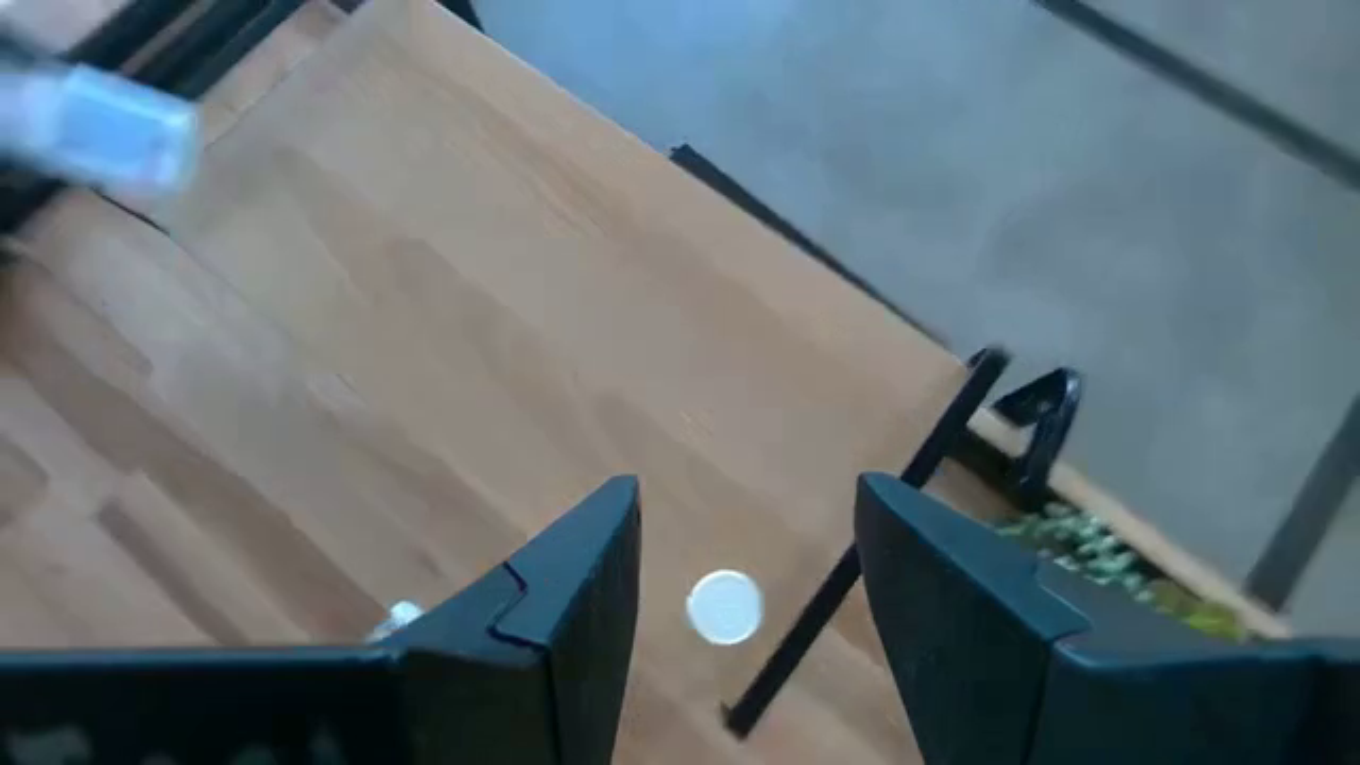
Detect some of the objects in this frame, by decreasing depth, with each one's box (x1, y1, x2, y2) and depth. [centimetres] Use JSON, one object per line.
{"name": "black strip", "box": [1035, 0, 1360, 189], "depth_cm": 146.0}
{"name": "black strip", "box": [1245, 400, 1360, 610], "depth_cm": 124.9}
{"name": "black metal clamp", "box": [722, 346, 1082, 737], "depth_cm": 45.2}
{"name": "green plant", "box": [997, 502, 1250, 642], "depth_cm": 42.1}
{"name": "white round disc", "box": [686, 570, 763, 646], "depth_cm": 25.3}

